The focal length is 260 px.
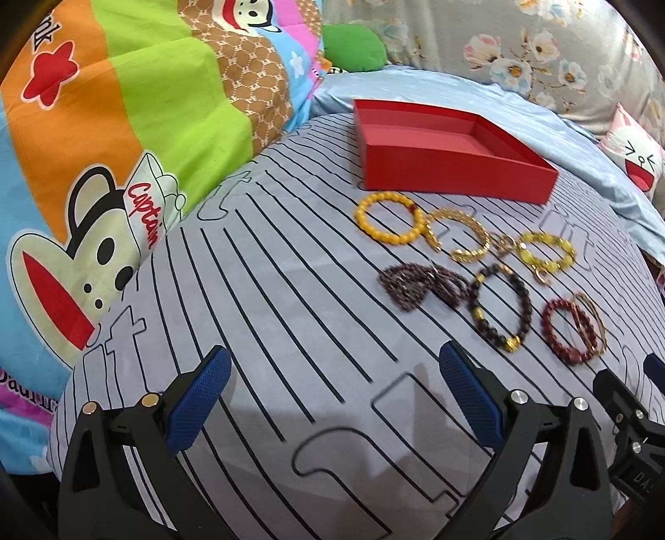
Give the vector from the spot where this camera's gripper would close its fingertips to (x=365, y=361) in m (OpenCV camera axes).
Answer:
(0.019, 0.016, 0.005)

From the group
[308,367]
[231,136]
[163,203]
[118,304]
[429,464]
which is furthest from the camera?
[231,136]

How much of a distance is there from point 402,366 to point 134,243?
25.8 centimetres

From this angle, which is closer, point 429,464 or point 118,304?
point 429,464

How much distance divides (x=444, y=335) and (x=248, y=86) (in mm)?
404

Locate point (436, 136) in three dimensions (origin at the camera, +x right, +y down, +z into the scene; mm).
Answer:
(177, -226, 365)

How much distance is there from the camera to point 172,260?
0.620ft

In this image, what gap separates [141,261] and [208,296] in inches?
4.64

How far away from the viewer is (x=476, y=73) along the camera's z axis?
0.78 meters

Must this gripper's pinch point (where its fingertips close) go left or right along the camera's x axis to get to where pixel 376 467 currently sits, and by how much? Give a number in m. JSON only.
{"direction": "right", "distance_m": 0.021}

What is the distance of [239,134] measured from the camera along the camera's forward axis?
285 millimetres

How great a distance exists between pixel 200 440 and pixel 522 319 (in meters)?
0.22

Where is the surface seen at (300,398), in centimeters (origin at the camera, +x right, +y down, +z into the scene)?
(-1.7, 6.7, 12.2)

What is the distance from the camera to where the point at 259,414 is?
115 millimetres

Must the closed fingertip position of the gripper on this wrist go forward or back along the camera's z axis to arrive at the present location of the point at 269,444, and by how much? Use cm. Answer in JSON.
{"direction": "back", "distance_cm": 2.7}

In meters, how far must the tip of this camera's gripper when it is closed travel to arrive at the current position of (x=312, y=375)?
0.03

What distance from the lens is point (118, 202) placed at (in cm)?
18.9

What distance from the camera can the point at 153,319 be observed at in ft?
0.49

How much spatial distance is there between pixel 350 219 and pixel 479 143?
342 millimetres

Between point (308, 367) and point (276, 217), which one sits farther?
point (276, 217)

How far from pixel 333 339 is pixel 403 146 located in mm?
173

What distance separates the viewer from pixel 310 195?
0.24 m

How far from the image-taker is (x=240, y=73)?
28.0 centimetres

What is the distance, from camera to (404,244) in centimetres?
19.4

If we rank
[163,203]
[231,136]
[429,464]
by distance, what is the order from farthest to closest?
1. [231,136]
2. [163,203]
3. [429,464]

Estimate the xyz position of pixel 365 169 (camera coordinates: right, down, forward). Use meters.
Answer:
(0.031, -0.095, 0.228)

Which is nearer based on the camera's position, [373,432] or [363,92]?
[373,432]
